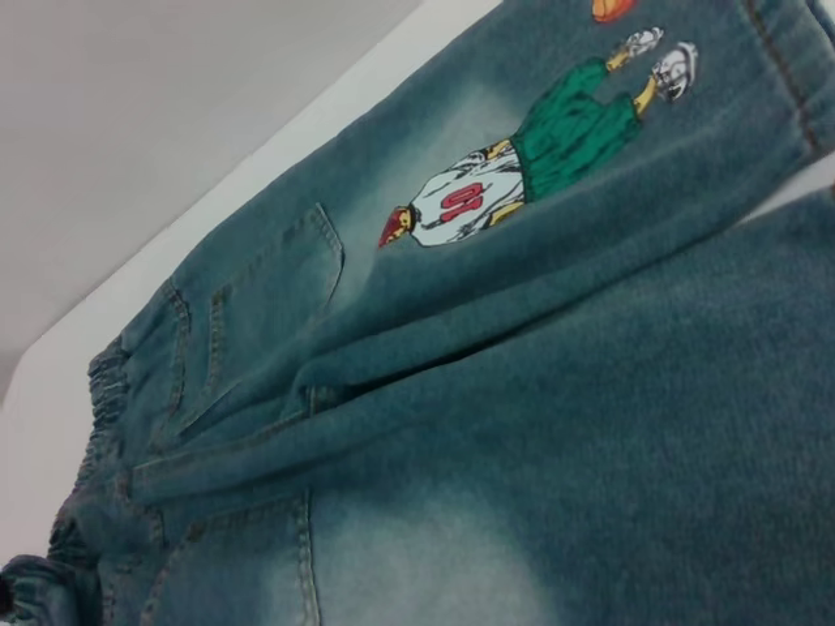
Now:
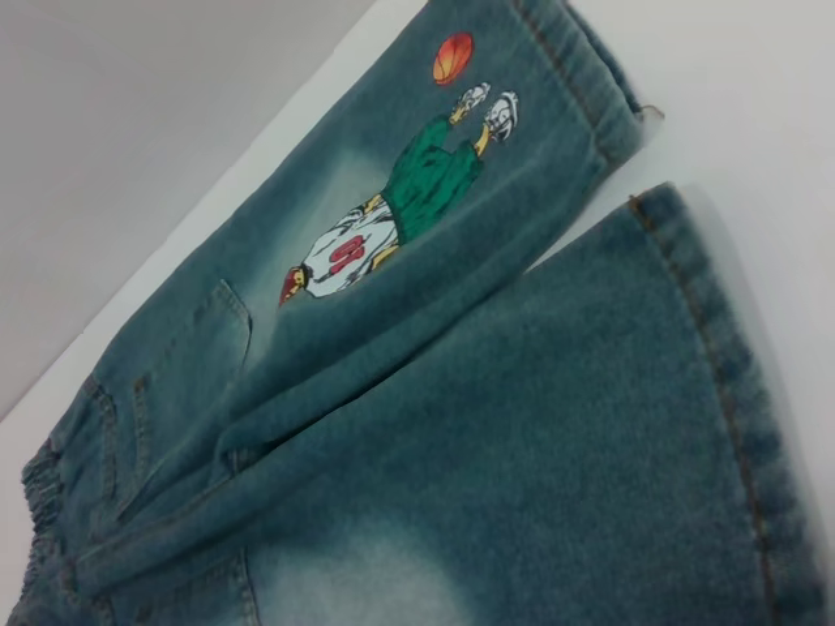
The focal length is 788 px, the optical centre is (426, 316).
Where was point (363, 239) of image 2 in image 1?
[482, 188]
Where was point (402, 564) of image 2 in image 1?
[484, 547]
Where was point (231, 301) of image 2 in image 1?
[324, 229]
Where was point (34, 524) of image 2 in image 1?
[95, 419]
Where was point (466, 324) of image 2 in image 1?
[597, 300]
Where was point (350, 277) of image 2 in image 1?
[463, 229]
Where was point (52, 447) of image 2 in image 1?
[122, 345]
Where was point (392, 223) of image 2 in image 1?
[518, 175]
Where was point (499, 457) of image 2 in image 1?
[616, 456]
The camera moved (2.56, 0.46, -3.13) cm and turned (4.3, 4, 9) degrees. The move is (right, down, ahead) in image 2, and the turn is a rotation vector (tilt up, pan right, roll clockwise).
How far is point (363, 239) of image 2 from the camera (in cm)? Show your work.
Match in image 1: (482, 188)
Lens distortion: small
With the camera's turn undone = (482, 188) rotated by (-4.3, -4, -9) degrees = (411, 245)
Disparity in x = 411 - 363 = 48 px
Pixels from centre = 411 - 426 = -15 px
Depth = (focal length · move right - pixels from centre · move ahead) / disparity = (788 · 2.56 - (-15) · (-3.13)) / 48 = (2017.28 - 46.95) / 48 = 1970.33 / 48 = 41.0 cm
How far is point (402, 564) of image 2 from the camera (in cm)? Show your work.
Match in image 1: (484, 547)
Lens distortion: small
With the camera's turn undone = (484, 547) rotated by (-4.3, -4, -9) degrees = (471, 603)
Disparity in x = 471 - 402 = 69 px
Pixels from centre = 471 - 426 = 45 px
Depth = (focal length · move right - pixels from centre · move ahead) / disparity = (788 · 2.56 - 45 · (-3.13)) / 69 = (2017.28 - (-140.85)) / 69 = 2158.13 / 69 = 31.3 cm
